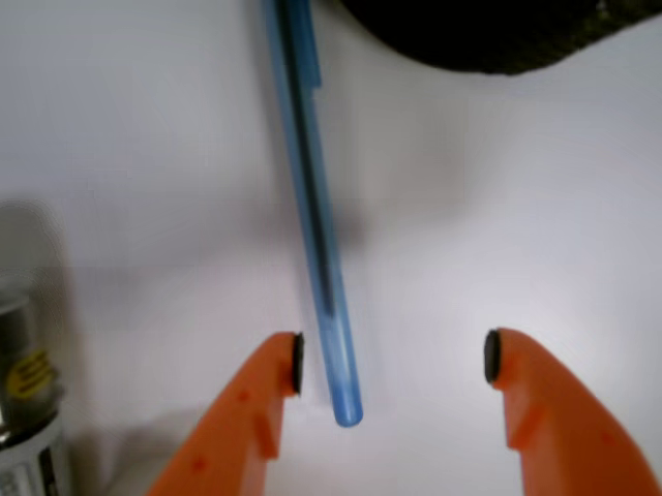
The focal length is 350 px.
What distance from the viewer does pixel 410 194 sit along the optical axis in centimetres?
9.1

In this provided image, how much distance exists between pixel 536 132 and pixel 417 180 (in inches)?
1.35

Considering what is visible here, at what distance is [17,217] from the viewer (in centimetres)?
7.8

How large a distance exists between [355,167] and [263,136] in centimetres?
2.3

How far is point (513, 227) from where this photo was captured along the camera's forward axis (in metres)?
0.097

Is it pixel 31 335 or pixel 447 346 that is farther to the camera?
pixel 447 346

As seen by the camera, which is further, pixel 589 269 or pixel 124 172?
pixel 589 269

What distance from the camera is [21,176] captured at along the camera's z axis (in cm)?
7.7

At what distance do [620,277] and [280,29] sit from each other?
11.4 cm

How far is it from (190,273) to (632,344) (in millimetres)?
131

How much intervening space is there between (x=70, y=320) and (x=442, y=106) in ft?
0.342

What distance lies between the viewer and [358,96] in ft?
0.277

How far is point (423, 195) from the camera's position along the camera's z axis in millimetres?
92

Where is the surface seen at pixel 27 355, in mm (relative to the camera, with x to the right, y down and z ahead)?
(-66, 21, 73)

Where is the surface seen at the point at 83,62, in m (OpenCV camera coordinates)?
(-0.055, -0.041, 0.075)

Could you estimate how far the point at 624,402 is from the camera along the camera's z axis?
11.3 cm

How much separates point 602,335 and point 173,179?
0.418 ft

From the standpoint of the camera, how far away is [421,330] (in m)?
0.099

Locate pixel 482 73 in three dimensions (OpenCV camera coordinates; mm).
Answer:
(34, -44, 86)

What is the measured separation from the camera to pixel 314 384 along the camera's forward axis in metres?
0.098
